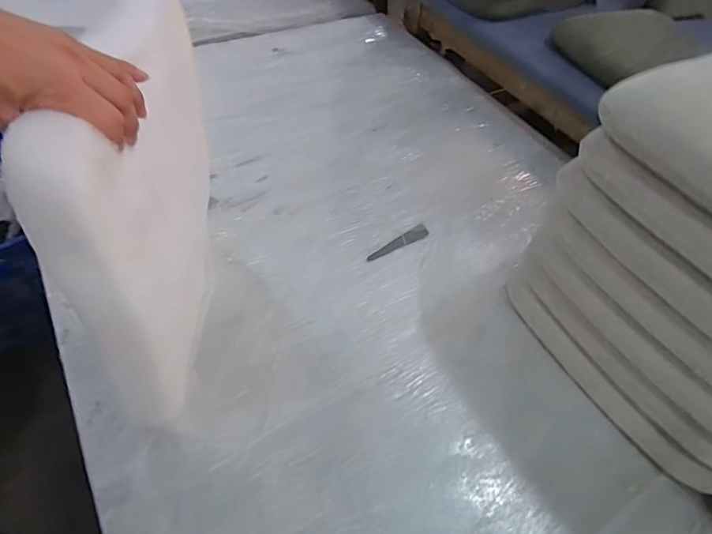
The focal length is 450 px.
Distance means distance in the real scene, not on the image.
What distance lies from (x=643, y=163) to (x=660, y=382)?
0.299 m

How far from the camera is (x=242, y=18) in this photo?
4.845 feet

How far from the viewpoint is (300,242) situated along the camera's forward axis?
3.003 feet

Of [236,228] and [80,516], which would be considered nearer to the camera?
[236,228]

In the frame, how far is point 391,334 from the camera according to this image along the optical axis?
799 millimetres

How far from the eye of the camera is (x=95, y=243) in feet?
1.206

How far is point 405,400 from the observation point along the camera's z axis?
722 millimetres

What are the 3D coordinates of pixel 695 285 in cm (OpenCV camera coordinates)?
(38.7, 2.1, 51.3)

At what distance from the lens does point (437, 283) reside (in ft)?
2.871

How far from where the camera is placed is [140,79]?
426 mm

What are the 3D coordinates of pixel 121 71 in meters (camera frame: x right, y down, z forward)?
(-0.208, -0.174, 0.401)

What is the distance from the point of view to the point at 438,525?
62.1 centimetres

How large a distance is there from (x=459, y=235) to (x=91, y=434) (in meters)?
0.739

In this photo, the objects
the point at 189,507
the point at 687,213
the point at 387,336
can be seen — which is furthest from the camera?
the point at 387,336

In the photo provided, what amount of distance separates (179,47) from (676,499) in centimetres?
92.2

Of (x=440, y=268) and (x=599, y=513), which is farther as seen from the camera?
(x=440, y=268)

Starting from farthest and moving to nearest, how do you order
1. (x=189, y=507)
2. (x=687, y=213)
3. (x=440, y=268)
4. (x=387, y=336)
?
(x=440, y=268), (x=387, y=336), (x=189, y=507), (x=687, y=213)

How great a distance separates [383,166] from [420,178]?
0.092 m

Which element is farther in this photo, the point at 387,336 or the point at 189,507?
the point at 387,336

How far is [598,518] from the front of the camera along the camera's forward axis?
636 mm

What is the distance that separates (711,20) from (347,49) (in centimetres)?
113.4

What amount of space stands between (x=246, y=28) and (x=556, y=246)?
1.239 metres

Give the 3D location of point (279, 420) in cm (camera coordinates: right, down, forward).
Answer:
(-11.7, 23.5, 69.2)
